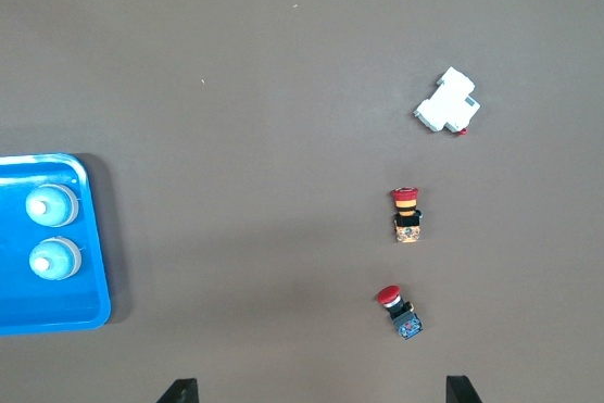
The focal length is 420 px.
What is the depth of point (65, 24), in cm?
58.5
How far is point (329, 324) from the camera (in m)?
0.66
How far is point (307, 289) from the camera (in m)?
0.65
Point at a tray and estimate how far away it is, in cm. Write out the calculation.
Position in the image: (37, 305)
Edge pixels: (43, 154), (56, 330)
Size in the image = √((56 − 43)² + (330 − 154)²) = 176 px
True size ≈ 26.5 cm
Distance from the camera = focal length × true size ÷ size in the image = 420 × 26.5 ÷ 176 = 63.2 cm
